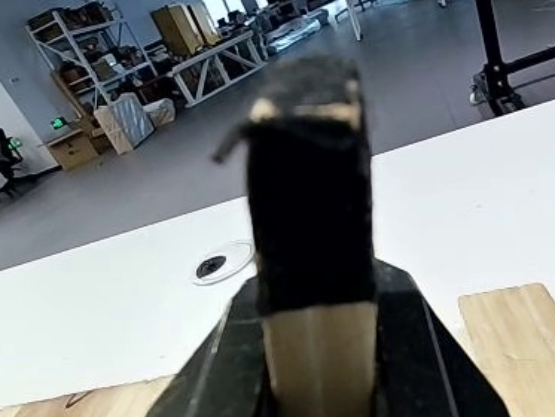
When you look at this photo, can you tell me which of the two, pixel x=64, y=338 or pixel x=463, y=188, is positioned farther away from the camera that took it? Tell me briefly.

Pixel x=64, y=338 is further.

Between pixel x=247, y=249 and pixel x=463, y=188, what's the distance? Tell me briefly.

About 179 mm apart.

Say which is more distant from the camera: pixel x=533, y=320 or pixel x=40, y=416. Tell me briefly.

Pixel x=40, y=416 lies farther out.

